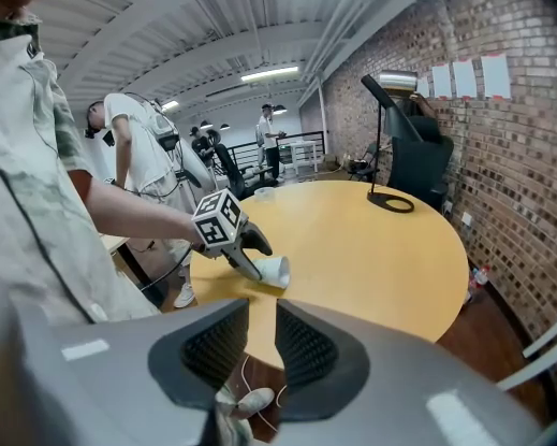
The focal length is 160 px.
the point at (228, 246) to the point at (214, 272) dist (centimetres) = 19
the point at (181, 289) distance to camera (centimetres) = 112
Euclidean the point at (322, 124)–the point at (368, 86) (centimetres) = 435
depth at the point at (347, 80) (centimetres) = 227
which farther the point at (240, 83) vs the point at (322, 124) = point at (322, 124)
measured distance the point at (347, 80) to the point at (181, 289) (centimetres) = 389
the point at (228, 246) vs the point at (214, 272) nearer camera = point at (228, 246)
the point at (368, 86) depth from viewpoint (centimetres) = 45
